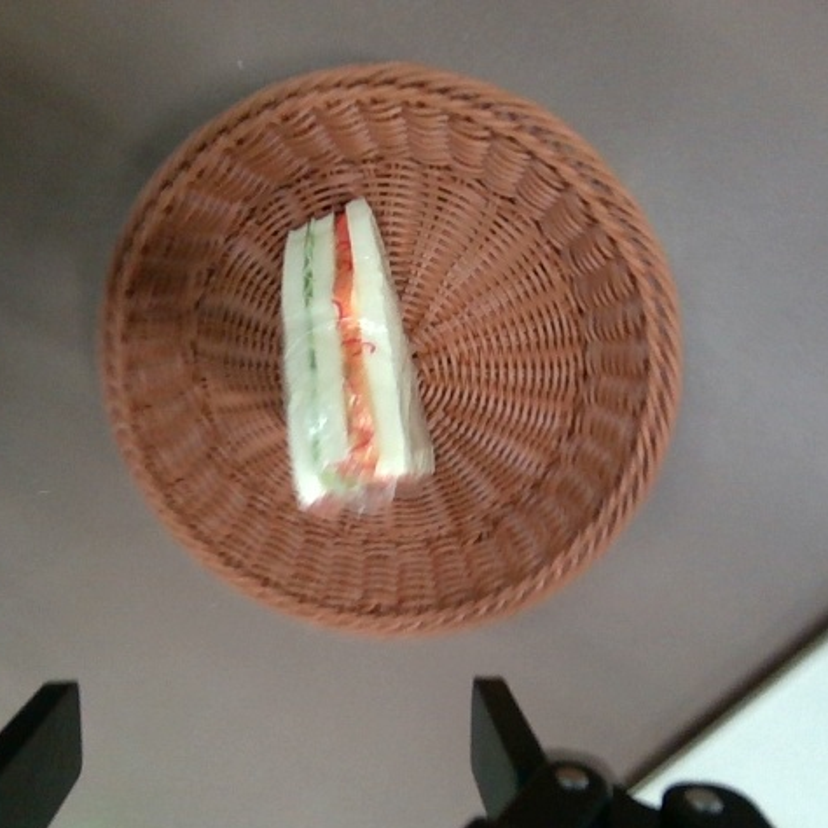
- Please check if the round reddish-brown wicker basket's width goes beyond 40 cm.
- No
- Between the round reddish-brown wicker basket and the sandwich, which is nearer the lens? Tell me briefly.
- The sandwich, by the look of it.
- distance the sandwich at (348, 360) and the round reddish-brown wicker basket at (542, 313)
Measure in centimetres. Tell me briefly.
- roughly 12.5 cm
